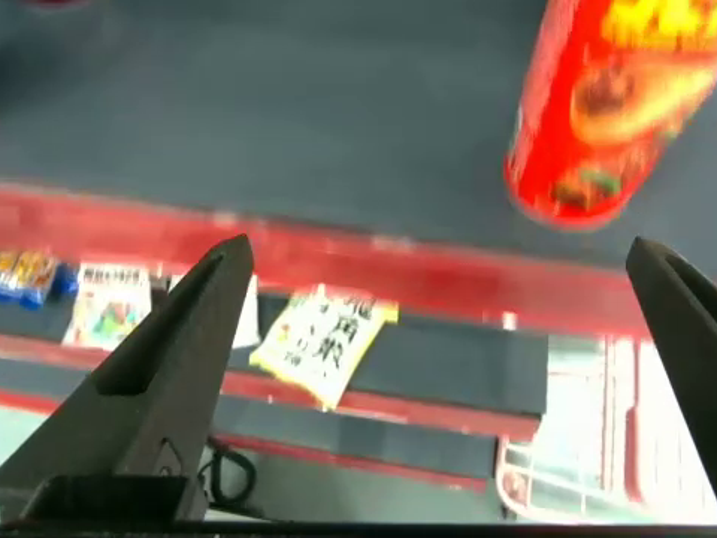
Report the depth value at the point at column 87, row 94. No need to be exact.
29 centimeters
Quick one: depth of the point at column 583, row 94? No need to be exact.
17 centimeters
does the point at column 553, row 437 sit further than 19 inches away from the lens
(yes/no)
yes
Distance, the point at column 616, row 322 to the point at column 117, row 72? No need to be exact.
31 centimeters
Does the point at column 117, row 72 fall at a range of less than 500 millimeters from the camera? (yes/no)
yes
